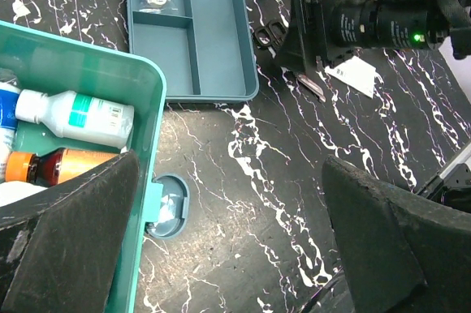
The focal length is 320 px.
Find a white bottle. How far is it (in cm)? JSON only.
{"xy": [76, 116], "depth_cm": 28.8}
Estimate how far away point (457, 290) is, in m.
0.061
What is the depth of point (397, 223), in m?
0.080
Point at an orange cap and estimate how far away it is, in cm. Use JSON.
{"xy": [19, 162], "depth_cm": 26.5}
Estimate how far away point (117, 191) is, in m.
0.124
